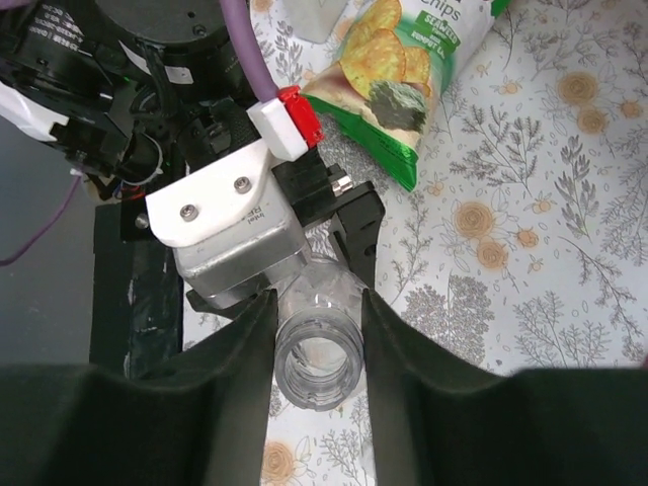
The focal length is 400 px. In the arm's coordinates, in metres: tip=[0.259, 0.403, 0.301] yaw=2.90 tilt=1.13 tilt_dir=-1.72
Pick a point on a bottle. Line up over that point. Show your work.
Bottle: at (318, 351)
Going straight down, the gripper lands at: (320, 298)
Offset right in the picture ≈ 0.001 m
Offset up in the picture ≈ -0.019 m
Picture right, in the arm's axes = (cos(yaw), sin(yaw)) = (cos(2.90), sin(2.90)) = (-0.971, 0.239)
Picture up, in the arm's axes = (-sin(yaw), cos(yaw)) = (-0.239, -0.971)
Move = offset right * picture right + offset up * picture up = 0.001 * (-0.971, 0.239) + (-0.019) * (-0.239, -0.971) = (0.004, 0.019) m
Target = tip + move = (0.259, 0.403) + (0.004, 0.019) = (0.263, 0.422) m
Distance to move = sqrt(0.004^2 + 0.019^2) = 0.019 m
Lined up already (within 0.02 m)? 0.019 < 0.02, so yes
